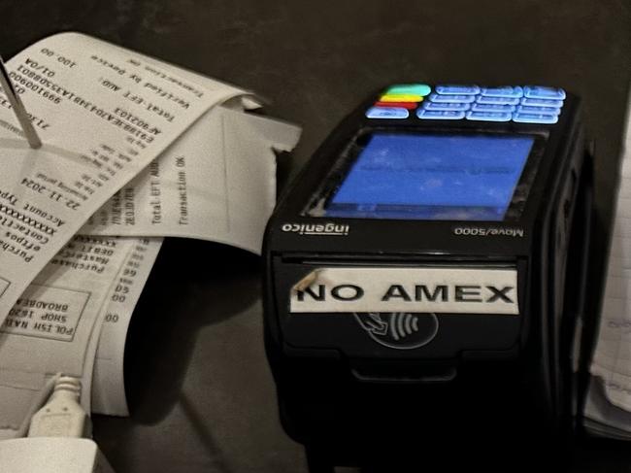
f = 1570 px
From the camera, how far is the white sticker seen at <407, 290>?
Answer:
Roughly 17.9 in.
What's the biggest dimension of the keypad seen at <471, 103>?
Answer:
2.5 in, roughly.
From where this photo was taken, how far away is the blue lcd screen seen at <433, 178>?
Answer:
19.4 in, roughly.
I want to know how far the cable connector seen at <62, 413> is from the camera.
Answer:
That's 19.8 in.
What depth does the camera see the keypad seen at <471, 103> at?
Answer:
21.1 in, roughly.
